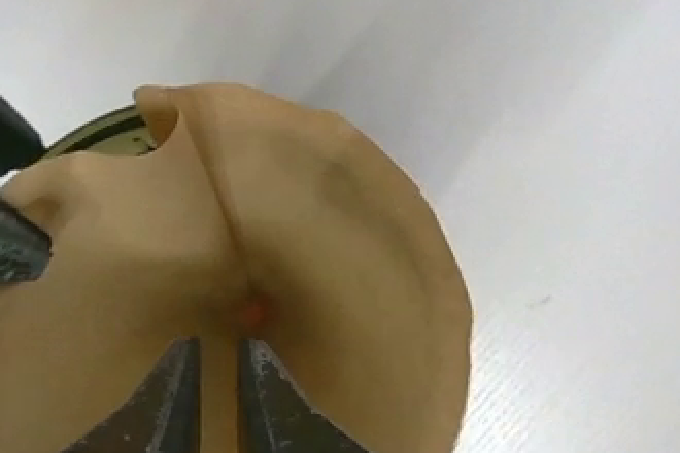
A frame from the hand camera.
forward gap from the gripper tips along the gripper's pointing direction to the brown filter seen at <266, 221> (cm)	3.4
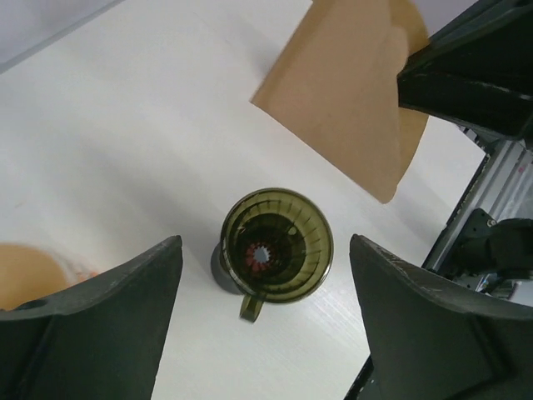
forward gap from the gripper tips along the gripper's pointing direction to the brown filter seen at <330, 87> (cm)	7.4
